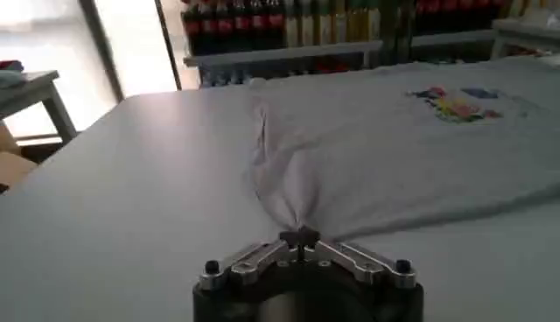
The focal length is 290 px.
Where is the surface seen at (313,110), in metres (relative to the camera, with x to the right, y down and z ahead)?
(0.051, -0.084, 0.449)

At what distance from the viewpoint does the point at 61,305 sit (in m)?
0.189

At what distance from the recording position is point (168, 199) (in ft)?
0.924

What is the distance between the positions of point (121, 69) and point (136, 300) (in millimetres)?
2106

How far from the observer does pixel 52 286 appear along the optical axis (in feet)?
0.665

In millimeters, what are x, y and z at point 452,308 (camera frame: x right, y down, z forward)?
(102, 85, 169)

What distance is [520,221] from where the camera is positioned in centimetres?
22.4

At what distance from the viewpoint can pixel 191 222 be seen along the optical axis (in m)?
0.250

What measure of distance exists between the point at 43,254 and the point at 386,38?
4.477 feet

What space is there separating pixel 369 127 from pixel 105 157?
34.7cm

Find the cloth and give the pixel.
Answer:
[385, 167]

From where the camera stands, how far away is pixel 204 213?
26.0cm

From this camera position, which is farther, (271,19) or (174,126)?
(271,19)

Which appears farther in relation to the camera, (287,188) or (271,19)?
(271,19)

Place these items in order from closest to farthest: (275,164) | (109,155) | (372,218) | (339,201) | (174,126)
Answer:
1. (372,218)
2. (339,201)
3. (275,164)
4. (109,155)
5. (174,126)

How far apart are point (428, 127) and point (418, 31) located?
114.4 cm

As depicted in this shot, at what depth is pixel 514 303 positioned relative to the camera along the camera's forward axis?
170mm

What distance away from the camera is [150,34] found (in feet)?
5.947
